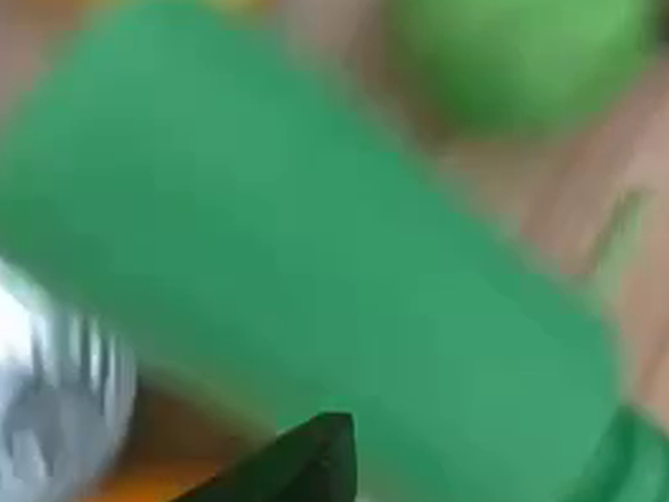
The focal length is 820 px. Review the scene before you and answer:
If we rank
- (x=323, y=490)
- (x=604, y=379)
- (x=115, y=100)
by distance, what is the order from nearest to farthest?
(x=323, y=490), (x=115, y=100), (x=604, y=379)

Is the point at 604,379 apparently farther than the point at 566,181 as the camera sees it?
No

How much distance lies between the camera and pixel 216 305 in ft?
0.511

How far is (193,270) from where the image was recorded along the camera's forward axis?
15.3 cm

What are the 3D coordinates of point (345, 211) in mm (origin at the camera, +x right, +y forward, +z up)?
(3, 157, 7)

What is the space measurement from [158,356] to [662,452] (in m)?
0.120

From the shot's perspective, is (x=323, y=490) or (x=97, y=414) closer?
(x=323, y=490)

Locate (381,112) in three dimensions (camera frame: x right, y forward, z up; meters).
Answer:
(0.016, 0.264, 0.043)

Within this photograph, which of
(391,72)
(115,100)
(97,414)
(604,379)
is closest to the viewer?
(115,100)

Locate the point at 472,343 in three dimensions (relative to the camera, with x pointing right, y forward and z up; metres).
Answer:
(0.028, 0.162, -0.019)

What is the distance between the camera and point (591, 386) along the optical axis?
0.559ft

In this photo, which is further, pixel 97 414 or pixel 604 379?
pixel 97 414

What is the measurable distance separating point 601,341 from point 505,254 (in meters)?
0.031

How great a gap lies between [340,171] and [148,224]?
0.117 ft

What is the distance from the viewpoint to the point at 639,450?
18.7cm

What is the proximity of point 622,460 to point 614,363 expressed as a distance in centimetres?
2.4

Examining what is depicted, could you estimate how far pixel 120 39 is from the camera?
5.90 inches

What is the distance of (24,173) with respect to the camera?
0.150 m

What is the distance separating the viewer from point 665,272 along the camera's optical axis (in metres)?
0.284

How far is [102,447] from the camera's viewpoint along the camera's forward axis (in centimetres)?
20.8

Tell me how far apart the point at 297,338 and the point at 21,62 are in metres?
0.131

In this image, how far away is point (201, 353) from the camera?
162 mm

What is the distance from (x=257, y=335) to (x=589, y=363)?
7.1 centimetres
